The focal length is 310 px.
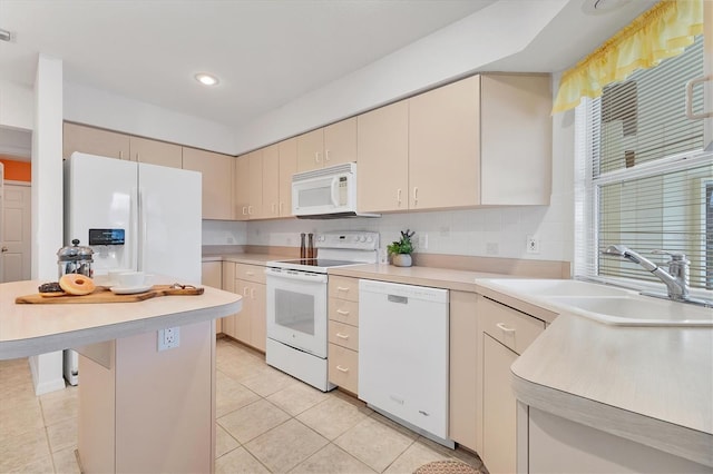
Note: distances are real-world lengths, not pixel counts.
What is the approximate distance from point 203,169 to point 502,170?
3.13 meters

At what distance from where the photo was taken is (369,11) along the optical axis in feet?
6.05

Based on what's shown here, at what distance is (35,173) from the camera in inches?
98.9

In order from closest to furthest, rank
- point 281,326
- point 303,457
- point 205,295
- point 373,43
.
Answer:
point 205,295
point 303,457
point 373,43
point 281,326

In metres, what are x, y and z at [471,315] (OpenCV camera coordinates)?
(0.60, 0.41, 1.63)

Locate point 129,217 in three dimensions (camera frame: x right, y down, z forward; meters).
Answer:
(-1.83, -0.16, 2.52)

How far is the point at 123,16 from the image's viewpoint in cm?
190

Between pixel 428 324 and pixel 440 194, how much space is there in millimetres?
836

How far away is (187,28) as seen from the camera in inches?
79.1

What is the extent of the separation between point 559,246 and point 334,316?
1.52 metres

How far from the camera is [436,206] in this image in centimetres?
207

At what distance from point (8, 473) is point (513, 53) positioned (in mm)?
3341

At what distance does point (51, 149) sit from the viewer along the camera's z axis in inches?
91.8

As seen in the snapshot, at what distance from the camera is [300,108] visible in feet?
9.77

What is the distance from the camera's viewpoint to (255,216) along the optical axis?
357 centimetres

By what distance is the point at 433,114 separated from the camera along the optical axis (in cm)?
206

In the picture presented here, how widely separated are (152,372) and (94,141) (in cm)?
267

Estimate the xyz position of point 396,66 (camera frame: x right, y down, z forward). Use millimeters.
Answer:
(283, -1223, 2229)

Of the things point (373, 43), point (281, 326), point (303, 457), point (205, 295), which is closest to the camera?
point (205, 295)

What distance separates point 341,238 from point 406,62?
1.51m

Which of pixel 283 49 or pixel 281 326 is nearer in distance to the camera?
pixel 283 49

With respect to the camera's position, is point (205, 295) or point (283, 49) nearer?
point (205, 295)

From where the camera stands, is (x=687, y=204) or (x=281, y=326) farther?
(x=281, y=326)
